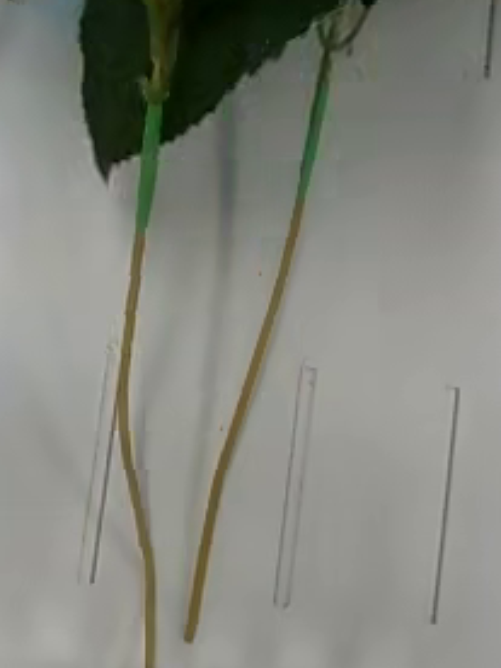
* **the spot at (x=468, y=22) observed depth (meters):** 0.32
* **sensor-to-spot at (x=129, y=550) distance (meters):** 0.29
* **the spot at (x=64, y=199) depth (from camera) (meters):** 0.30
